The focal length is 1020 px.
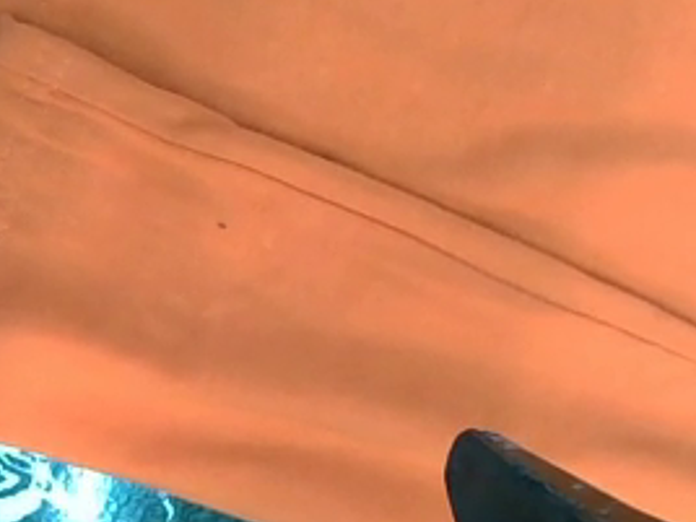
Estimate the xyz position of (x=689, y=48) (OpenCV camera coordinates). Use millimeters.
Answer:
(84, -53, 275)

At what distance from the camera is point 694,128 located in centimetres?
28.0

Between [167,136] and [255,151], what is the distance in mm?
22

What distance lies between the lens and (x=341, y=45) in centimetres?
24.7

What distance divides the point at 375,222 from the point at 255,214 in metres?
0.031

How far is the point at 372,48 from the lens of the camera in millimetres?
249

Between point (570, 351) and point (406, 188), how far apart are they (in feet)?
0.212

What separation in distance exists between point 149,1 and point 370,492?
0.139 meters

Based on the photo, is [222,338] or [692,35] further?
[692,35]

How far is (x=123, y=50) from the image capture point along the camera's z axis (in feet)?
0.754

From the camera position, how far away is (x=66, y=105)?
222mm

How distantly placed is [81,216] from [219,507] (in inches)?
3.43

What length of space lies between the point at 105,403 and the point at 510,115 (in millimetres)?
123

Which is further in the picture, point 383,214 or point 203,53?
point 383,214

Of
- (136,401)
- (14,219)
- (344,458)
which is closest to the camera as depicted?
(14,219)

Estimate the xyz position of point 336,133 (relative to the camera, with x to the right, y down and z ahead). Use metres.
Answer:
(-0.003, -0.031, 0.251)

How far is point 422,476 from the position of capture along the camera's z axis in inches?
10.90

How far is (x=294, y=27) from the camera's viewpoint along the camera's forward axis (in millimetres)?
242

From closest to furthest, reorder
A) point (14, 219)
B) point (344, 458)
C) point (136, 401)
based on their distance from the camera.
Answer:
1. point (14, 219)
2. point (136, 401)
3. point (344, 458)

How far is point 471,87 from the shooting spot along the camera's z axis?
25.9cm

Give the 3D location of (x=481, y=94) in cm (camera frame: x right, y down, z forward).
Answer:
(3.2, -4.0, 26.0)

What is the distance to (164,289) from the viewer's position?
241mm

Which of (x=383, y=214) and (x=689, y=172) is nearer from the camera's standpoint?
(x=383, y=214)
